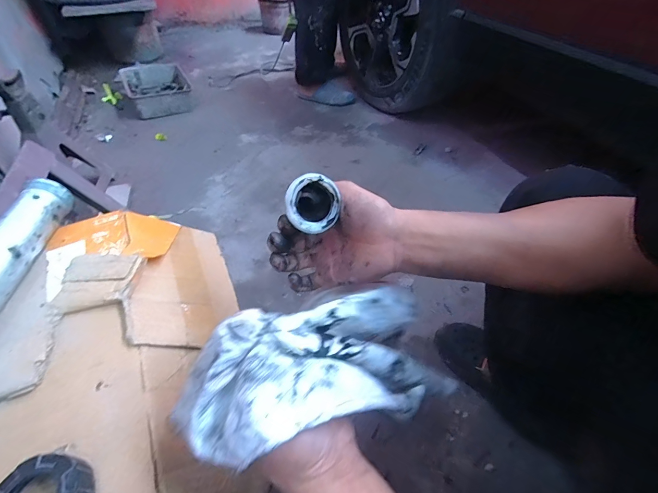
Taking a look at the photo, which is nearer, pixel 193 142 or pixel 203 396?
pixel 203 396

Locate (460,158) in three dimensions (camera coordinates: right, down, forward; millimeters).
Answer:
(499, -337, 1257)

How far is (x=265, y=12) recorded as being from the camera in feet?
6.803

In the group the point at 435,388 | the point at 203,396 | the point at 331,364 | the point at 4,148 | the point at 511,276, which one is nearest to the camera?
the point at 203,396

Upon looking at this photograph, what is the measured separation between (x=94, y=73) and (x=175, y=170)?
1090mm

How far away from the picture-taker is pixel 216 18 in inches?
87.70

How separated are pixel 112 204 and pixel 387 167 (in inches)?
33.93

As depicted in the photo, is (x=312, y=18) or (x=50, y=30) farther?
(x=50, y=30)

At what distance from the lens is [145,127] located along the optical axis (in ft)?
4.437

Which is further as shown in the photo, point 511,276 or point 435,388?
point 435,388

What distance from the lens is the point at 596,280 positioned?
1.003ft

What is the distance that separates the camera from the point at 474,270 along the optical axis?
1.035 feet

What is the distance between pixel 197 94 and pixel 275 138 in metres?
0.444

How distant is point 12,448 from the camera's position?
0.289 m

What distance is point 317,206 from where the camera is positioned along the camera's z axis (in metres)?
0.325

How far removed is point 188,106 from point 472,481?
5.254ft

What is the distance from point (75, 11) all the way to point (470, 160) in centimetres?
180.1

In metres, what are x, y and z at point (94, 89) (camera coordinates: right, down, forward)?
(-1.121, -0.752, 1.579)

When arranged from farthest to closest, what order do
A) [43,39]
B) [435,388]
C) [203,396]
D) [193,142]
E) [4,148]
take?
[43,39] → [193,142] → [4,148] → [435,388] → [203,396]

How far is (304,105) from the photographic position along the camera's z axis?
1.486 m

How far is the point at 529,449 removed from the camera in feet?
1.880

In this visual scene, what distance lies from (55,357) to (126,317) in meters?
0.075

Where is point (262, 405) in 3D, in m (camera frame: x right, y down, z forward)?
(-0.042, 0.101, 0.208)
